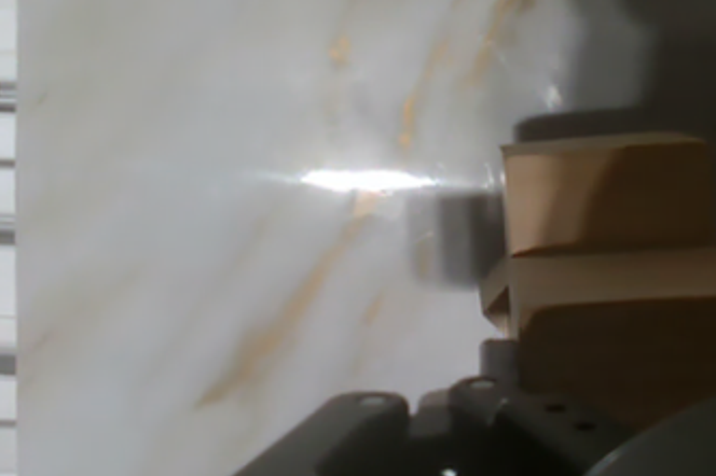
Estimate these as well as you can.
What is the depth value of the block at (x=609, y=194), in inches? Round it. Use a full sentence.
The block at (x=609, y=194) lies at roughly 9 inches from the camera.
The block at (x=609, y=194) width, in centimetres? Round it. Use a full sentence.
Edge to edge, the block at (x=609, y=194) spans 3 centimetres.
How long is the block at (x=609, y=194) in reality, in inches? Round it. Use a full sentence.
A ruler laid along the block at (x=609, y=194) would read about 2 inches.
